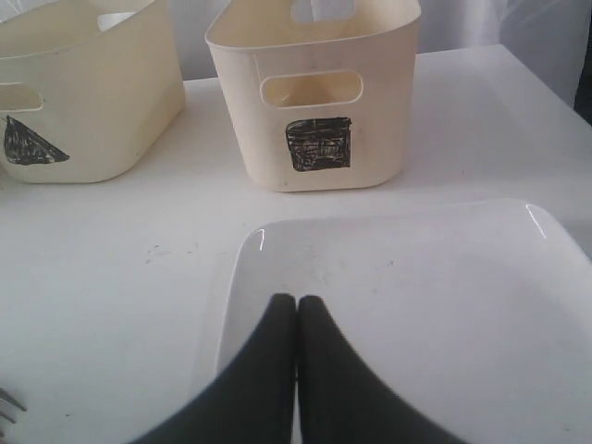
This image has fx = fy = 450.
Horizontally, the white plate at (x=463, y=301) is offset from the gripper to the right.
In the pointing direction, the distance still to close between the jaws and the white plate is 17.2 centimetres.
